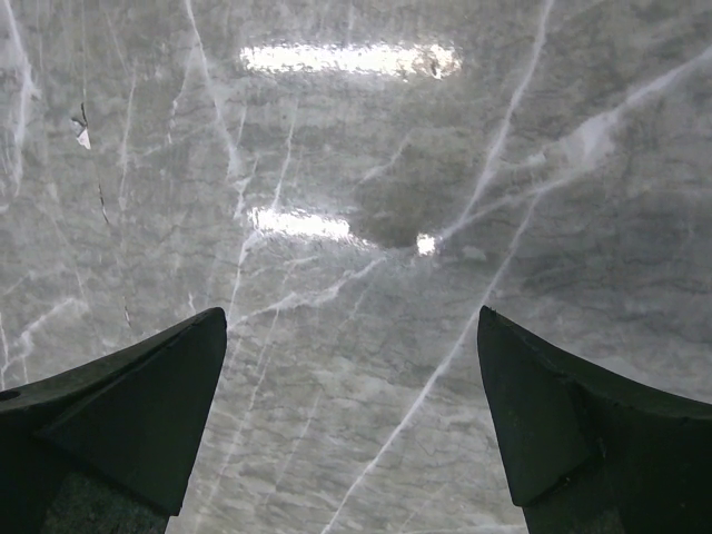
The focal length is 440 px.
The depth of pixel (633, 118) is 13.2 cm.
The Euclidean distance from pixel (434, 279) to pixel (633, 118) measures 8.7 cm.
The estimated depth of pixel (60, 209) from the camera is 25.0 cm.
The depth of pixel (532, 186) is 15.1 cm.
